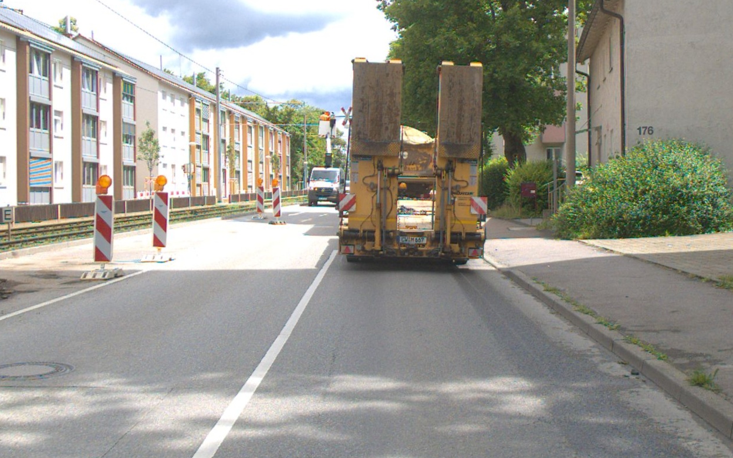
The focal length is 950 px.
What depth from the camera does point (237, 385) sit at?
7327 mm

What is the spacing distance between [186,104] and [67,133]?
26022mm

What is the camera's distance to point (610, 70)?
95.1ft

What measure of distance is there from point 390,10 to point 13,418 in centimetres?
3201

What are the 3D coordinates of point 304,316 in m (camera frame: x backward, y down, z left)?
(-11.01, 0.97, 0.72)

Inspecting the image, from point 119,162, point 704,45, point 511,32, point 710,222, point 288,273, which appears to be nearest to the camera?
point 288,273

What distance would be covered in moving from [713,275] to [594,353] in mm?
5230

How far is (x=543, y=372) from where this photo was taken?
26.1ft

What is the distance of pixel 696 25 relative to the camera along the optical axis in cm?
2383

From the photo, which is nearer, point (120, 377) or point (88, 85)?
point (120, 377)

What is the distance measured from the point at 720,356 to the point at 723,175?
16229mm

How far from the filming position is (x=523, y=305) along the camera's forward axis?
39.4 feet

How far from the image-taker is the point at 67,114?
52958 millimetres

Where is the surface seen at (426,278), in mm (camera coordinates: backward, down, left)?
(-15367, 759, -975)

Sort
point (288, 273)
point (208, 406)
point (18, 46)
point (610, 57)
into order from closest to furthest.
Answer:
1. point (208, 406)
2. point (288, 273)
3. point (610, 57)
4. point (18, 46)

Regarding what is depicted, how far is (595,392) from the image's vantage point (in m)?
7.17

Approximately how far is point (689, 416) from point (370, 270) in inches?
412

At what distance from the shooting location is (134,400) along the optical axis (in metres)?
6.88

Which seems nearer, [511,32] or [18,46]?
[511,32]

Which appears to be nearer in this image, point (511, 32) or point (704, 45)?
point (704, 45)

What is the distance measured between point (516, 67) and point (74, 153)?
2842cm

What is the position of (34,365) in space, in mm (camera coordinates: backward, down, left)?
(-8169, 1095, 2802)

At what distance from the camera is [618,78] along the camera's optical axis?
87.4 ft
